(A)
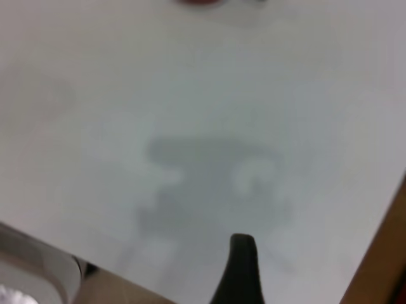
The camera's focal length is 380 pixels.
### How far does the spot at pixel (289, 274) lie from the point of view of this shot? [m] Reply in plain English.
Roughly 0.429 metres from the viewpoint.

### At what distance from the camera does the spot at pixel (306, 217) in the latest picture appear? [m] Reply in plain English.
0.432 metres or so.

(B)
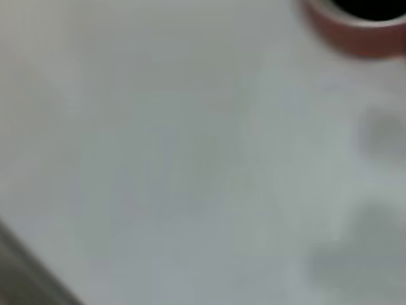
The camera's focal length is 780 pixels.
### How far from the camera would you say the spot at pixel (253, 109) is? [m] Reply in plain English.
0.509 metres.

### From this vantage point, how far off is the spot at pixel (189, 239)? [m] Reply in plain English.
0.514 metres from the camera.

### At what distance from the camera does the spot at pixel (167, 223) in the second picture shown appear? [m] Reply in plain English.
Looks like 0.517 metres.

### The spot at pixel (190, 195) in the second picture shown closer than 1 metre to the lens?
Yes.

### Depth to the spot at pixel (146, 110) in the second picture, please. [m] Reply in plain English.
Approximately 0.523 metres.

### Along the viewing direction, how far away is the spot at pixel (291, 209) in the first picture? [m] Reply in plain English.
I'd estimate 0.429 metres.

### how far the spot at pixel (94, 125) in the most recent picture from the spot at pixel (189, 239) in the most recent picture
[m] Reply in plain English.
Estimated: 0.099 metres.

